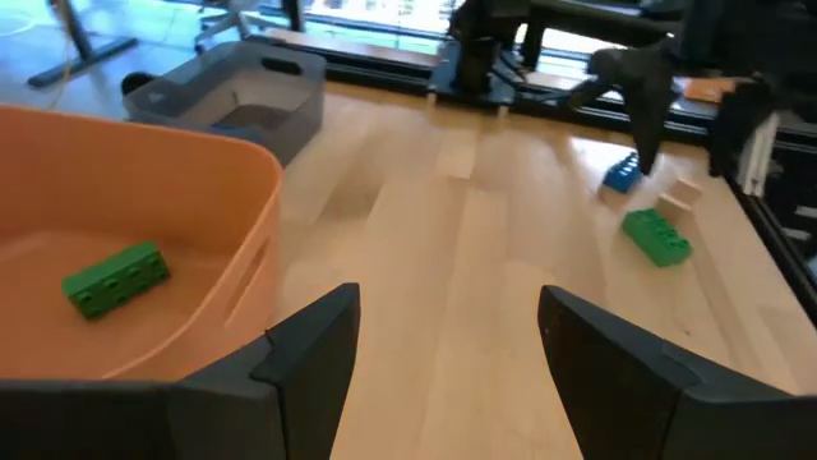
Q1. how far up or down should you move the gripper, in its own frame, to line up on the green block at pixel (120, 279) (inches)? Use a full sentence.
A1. In the end effector's frame, the vertical correction needed to align with the green block at pixel (120, 279) is 3.3 inches down.

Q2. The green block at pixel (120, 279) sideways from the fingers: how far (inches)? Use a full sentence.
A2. In the left-right direction, the green block at pixel (120, 279) is displaced from the claw by 9.1 inches to the left.

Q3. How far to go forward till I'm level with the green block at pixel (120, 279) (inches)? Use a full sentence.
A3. The approach-axis offset between the TCP and the green block at pixel (120, 279) is 7.2 inches.

